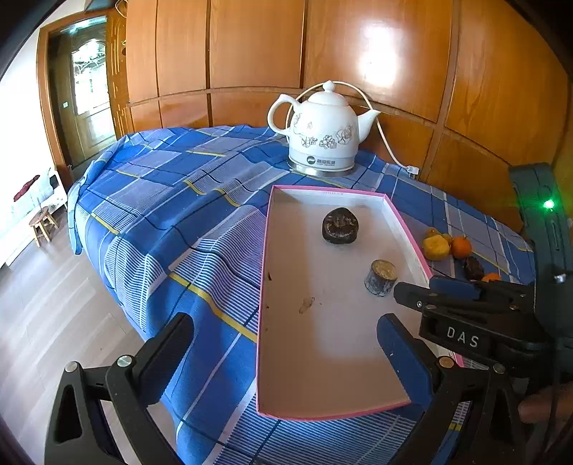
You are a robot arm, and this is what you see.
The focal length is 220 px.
Printed on a clear overhead transparency and flipped over, which side of the yellow fruit at pixel 434,247 would the white ceramic electric kettle show up on, left or right? Return JSON. -> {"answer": "right"}
If I want to set a napkin beside the yellow fruit at pixel 434,247 on the side facing the rough dark brown fruit at pixel 339,225, which side of the yellow fruit at pixel 434,247 is that in the image, right or left? Return JSON. -> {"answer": "left"}
